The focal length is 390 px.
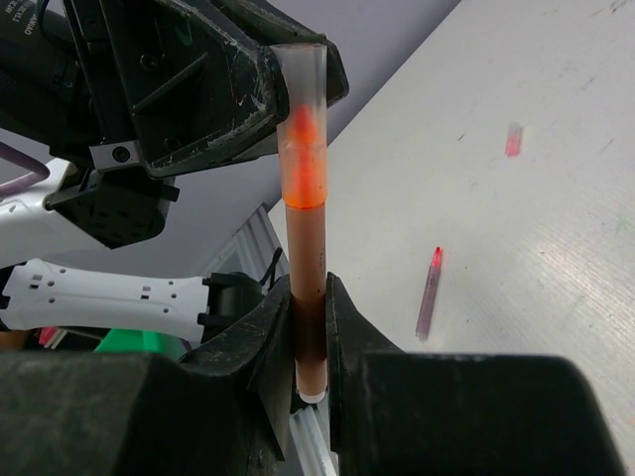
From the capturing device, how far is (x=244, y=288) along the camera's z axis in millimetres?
467

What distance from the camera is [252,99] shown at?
9.4 cm

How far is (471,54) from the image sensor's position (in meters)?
0.555

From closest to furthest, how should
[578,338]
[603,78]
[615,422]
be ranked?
[615,422] < [578,338] < [603,78]

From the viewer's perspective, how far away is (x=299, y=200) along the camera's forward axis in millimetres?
102

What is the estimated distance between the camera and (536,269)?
0.373 metres

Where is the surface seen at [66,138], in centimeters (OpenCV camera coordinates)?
(-14.6, -5.5, 21.8)

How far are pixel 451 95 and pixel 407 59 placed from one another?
150 mm

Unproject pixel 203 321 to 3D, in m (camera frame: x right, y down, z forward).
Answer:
(-0.134, 0.095, 0.430)

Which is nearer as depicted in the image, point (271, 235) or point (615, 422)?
point (615, 422)

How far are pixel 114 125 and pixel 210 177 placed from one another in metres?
0.549

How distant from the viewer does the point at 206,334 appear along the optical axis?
1.416ft

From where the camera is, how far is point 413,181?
0.526 meters

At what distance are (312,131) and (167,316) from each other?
0.389 m

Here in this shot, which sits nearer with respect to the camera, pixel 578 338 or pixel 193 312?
pixel 578 338

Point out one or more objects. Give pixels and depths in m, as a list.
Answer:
- red pen (310,258): 0.112 m
- pale orange-pink cap (303,74): 0.086 m
- small pink cap (513,139): 0.449 m

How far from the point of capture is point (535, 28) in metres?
0.498

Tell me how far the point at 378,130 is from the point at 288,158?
55.3cm
